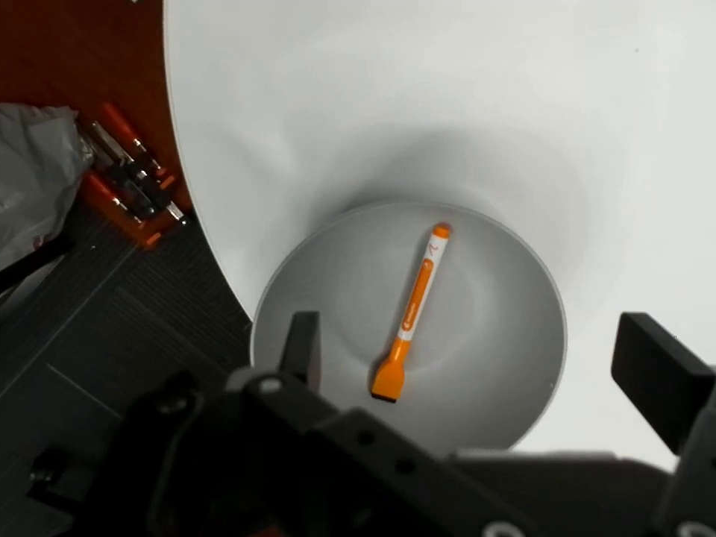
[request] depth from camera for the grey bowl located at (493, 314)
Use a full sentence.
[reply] Relative to the camera, the grey bowl located at (493, 314) sits at a depth of 344 mm.
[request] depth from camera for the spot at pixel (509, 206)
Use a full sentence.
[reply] Relative to the camera, the spot at pixel (509, 206) sits at a depth of 340 mm.
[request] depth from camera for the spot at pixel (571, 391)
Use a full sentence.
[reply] Relative to the camera, the spot at pixel (571, 391) sits at a depth of 387 mm.
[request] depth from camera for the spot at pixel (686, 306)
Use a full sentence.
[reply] Relative to the camera, the spot at pixel (686, 306) sits at a depth of 365 mm.
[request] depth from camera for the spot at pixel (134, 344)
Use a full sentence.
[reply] Relative to the camera, the spot at pixel (134, 344) sits at a depth of 1186 mm.
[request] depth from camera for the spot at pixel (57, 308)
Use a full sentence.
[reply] Relative to the camera, the spot at pixel (57, 308) sits at a depth of 1154 mm.
